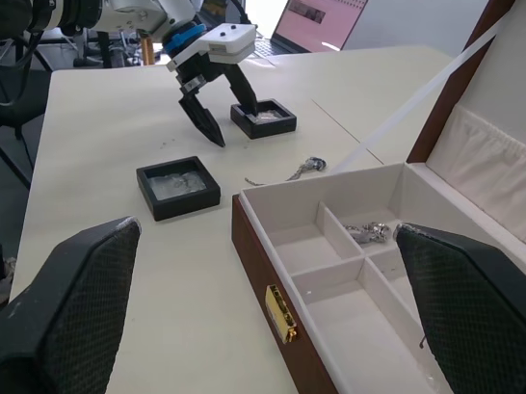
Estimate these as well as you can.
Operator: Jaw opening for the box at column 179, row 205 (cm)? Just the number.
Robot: 7.1
